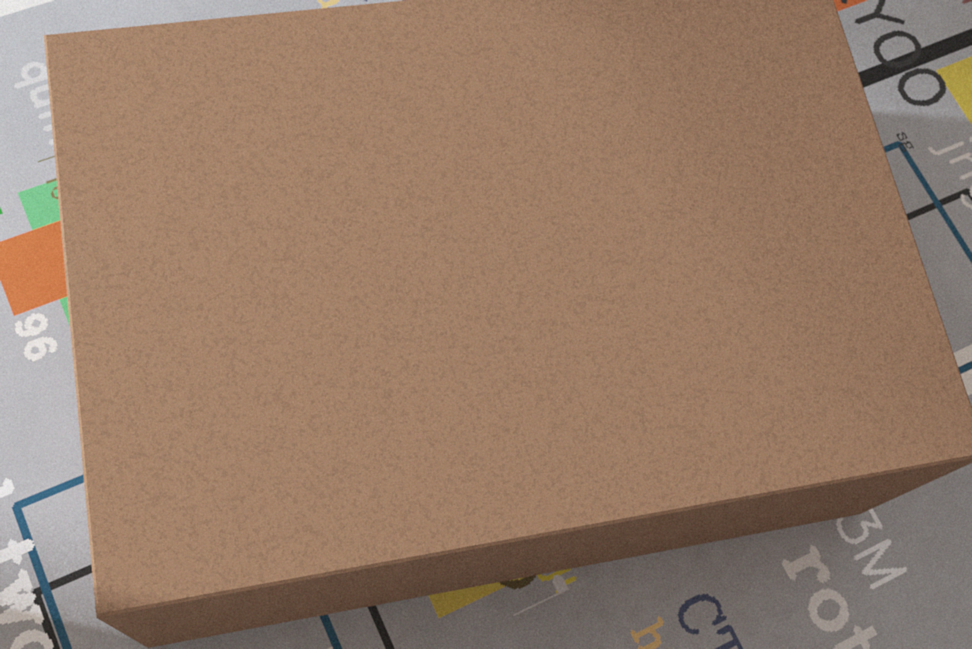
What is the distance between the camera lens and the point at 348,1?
442 millimetres

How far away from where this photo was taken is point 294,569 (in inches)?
11.26

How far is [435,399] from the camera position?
12.00 inches

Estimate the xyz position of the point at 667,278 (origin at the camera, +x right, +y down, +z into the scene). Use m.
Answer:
(0.050, -0.013, 0.325)

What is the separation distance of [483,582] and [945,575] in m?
0.16

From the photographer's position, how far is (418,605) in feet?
1.21

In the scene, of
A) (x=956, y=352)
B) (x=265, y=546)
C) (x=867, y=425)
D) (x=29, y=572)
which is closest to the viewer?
(x=265, y=546)

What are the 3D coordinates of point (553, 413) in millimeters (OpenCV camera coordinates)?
(18, 23, 307)

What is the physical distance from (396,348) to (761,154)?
12.1 cm

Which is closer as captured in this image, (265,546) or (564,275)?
(265,546)

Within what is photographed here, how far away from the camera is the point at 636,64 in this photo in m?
0.35

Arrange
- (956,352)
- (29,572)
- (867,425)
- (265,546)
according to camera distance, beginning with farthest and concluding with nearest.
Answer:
(956,352)
(29,572)
(867,425)
(265,546)

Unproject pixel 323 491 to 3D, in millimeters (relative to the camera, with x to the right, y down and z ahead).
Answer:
(-40, 41, 293)

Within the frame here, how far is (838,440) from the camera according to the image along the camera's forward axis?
0.31 m

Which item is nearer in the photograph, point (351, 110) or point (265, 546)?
point (265, 546)

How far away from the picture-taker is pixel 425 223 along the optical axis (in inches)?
12.65

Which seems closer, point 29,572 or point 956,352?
point 29,572

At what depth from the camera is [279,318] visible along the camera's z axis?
12.09 inches

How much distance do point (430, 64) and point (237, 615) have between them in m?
0.16

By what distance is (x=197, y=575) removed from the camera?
0.28 metres

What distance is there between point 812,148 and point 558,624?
0.542 feet

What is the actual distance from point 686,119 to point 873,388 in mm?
93

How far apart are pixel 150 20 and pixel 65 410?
0.15 meters
